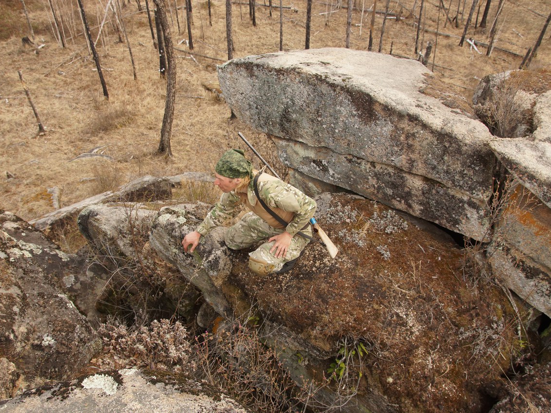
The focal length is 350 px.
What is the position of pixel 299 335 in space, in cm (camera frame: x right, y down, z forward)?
(25, 133, 364)

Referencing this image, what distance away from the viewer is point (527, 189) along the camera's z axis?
3288 millimetres

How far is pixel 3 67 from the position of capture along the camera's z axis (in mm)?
16166

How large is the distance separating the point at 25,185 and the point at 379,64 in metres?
9.81

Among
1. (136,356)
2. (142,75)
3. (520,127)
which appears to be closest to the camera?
(136,356)

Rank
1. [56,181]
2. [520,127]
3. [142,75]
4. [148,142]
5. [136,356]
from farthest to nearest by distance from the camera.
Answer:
1. [142,75]
2. [148,142]
3. [56,181]
4. [520,127]
5. [136,356]

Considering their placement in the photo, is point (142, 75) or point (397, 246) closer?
point (397, 246)

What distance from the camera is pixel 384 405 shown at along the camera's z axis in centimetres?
324

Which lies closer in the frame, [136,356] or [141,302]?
[136,356]

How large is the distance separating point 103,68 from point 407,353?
18.1m

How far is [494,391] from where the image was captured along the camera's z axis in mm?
3259

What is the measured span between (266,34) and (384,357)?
20.7m

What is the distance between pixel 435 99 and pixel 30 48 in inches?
820

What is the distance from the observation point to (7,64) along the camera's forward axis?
53.8ft

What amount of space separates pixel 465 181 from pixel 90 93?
15629mm

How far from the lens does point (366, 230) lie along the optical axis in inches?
168

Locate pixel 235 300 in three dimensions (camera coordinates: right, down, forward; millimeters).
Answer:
(-465, 1076, 4046)

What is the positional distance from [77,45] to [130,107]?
807 centimetres

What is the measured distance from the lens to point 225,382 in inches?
140

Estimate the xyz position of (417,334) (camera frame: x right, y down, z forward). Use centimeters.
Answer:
(135, 122, 341)

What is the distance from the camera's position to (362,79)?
169 inches

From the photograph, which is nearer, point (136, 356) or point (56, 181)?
point (136, 356)

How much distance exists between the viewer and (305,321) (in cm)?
362
